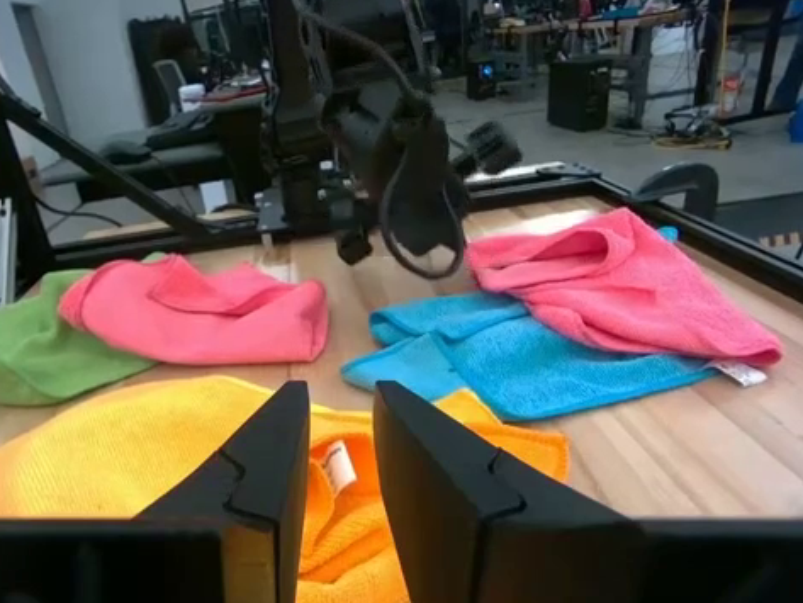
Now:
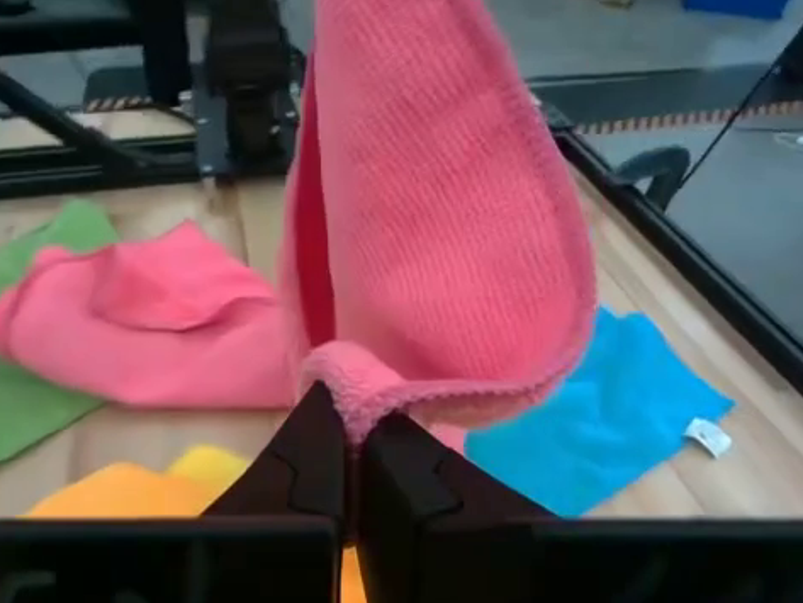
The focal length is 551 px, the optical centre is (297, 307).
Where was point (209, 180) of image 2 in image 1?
[267, 236]
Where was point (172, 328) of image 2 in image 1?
[213, 311]
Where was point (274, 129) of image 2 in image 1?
[320, 193]
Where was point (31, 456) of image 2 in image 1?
[88, 399]
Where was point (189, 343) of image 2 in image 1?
[225, 321]
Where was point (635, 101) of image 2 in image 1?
[751, 224]
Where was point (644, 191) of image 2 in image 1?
[677, 206]
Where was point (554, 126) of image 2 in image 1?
[582, 175]
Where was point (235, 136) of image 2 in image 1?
[289, 204]
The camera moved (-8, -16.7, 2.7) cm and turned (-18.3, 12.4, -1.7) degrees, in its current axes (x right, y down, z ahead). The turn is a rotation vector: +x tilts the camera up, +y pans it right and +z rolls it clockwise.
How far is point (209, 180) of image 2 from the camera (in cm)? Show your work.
In image 1: (267, 236)
Lens distortion: small
With the camera's turn undone = (267, 236) rotated by (18.3, -12.4, 1.7) degrees = (139, 32)
Parallax in y = 32 - 180 = -148 px
Pixels from centre = 32 - 307 = -275 px
Depth = (focal length * move down - pixels from centre * move ahead) / parallax = (551 * (-16.7) - (-275) * 2.7) / (-148) = (-9201.7 - (-742.5)) / (-148) = -8459.2 / (-148) = 57.2 cm
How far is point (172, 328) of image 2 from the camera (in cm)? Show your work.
In image 1: (213, 311)
Lens distortion: small
With the camera's turn undone = (213, 311) rotated by (18.3, -12.4, 1.7) degrees = (78, 118)
Parallax in y = 118 - 328 = -210 px
Pixels from centre = 118 - 307 = -189 px
Depth = (focal length * move down - pixels from centre * move ahead) / parallax = (551 * (-16.7) - (-189) * 2.7) / (-210) = (-9201.7 - (-510.3)) / (-210) = -8691.4 / (-210) = 41.4 cm
